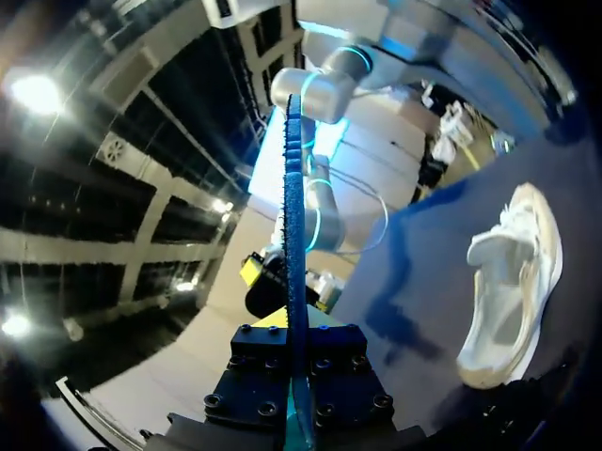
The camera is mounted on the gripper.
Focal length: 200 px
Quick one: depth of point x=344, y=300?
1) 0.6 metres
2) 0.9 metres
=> 2)
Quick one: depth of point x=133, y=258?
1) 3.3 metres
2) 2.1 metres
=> 1)
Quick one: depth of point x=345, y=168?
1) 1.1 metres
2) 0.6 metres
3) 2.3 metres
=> 3)
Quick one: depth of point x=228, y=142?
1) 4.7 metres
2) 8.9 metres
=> 1)
